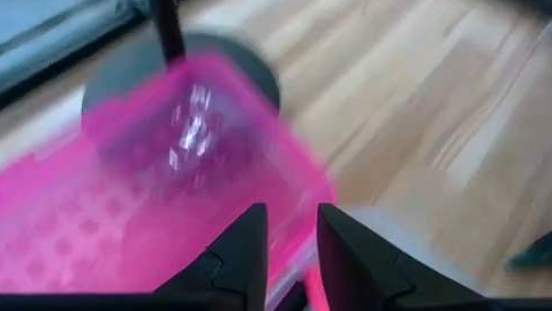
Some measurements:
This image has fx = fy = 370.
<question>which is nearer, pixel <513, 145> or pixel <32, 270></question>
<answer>pixel <32, 270></answer>
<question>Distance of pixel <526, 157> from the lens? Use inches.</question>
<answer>12.0</answer>
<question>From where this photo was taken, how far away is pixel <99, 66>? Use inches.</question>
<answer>12.8</answer>
